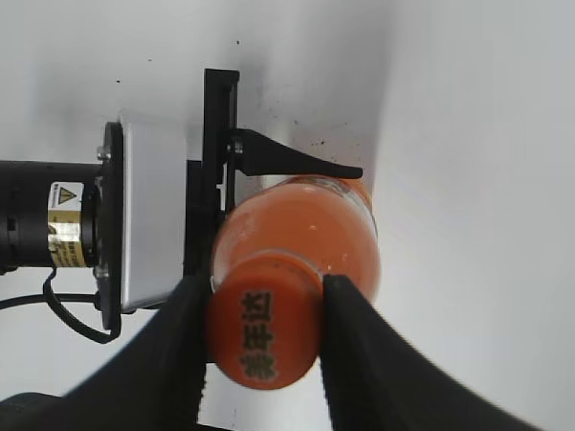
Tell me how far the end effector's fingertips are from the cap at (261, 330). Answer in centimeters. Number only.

1.5

